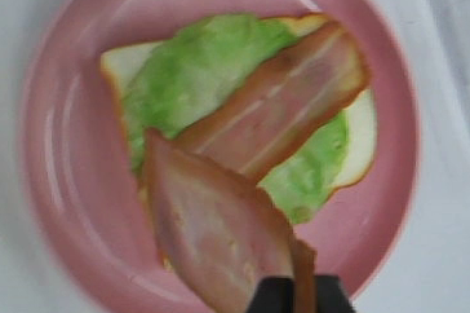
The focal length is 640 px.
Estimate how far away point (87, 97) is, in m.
0.32
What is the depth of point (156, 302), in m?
0.32
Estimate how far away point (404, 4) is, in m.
0.39
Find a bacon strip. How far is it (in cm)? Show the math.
Pixel: (298, 88)
Endpoints: (251, 74), (306, 139)
Span in the image = √((306 − 251)² + (139 − 74)²) = 85 px
True span ≈ 4.3 cm
Depth = focal length × true span ÷ span in the image = 640 × 4.3 ÷ 85 = 32.4 cm
